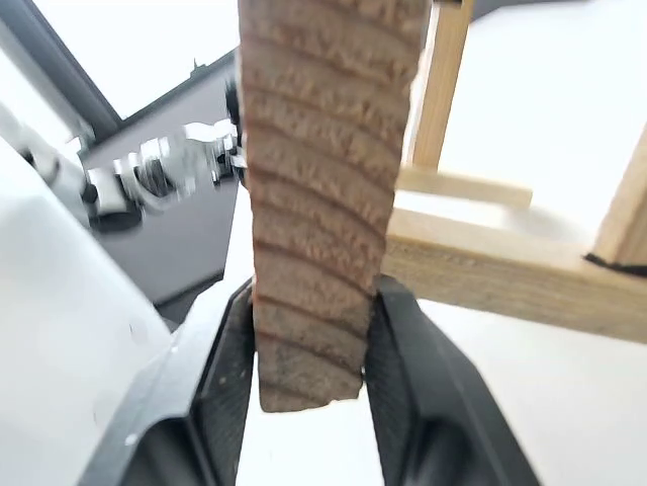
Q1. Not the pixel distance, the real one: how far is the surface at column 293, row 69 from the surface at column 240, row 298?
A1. Approx. 5 cm.

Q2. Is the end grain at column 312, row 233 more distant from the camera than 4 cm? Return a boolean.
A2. True

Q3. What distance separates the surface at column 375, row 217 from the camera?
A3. Approx. 7 cm.

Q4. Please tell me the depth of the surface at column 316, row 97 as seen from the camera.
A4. Approx. 7 cm.

